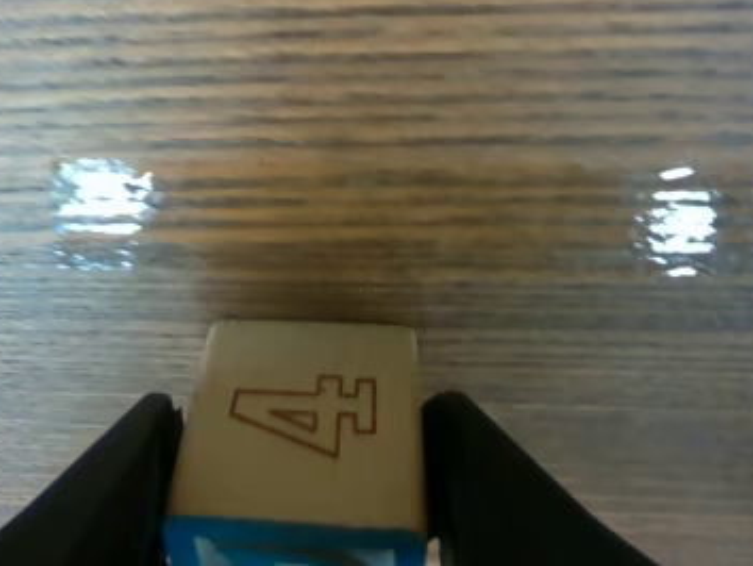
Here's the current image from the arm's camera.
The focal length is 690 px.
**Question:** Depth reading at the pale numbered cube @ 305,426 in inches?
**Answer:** Approx. 3.3 in.

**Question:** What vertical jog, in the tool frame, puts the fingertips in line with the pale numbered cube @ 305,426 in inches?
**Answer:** Up by 0.3 in.

